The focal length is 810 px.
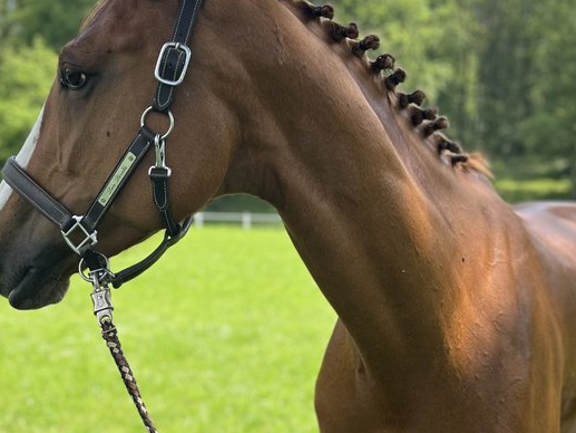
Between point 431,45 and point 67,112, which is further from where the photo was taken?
point 431,45

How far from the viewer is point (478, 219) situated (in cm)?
244

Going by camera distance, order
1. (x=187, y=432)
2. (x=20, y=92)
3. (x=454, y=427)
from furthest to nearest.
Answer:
(x=20, y=92) > (x=187, y=432) > (x=454, y=427)

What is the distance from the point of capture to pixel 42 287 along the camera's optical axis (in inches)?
79.8

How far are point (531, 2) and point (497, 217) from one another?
3786cm

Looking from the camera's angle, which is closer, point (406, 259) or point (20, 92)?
point (406, 259)

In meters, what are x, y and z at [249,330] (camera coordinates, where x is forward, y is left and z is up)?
(10.11, 0.50, -1.44)

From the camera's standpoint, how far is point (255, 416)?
22.4ft

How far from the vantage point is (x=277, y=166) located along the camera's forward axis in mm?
2019

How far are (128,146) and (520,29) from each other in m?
38.1

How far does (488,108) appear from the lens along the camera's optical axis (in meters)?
37.5

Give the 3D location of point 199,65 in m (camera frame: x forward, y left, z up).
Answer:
(1.94, 0.21, 0.35)

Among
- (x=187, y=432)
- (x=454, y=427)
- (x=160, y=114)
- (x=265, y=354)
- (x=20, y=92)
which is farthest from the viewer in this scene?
(x=20, y=92)

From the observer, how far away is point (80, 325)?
10.5 meters

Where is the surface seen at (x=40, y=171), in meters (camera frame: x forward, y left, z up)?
(1.96, 0.61, 0.11)

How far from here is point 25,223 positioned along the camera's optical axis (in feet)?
6.47

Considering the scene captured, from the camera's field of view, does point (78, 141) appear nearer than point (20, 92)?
Yes

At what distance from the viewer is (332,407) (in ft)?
8.24

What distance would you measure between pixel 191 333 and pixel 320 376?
7.34 meters

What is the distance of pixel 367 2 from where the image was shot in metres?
32.1

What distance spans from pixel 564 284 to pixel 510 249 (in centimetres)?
50

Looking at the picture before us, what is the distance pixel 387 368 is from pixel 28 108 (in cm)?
2765

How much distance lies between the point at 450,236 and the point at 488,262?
21 centimetres
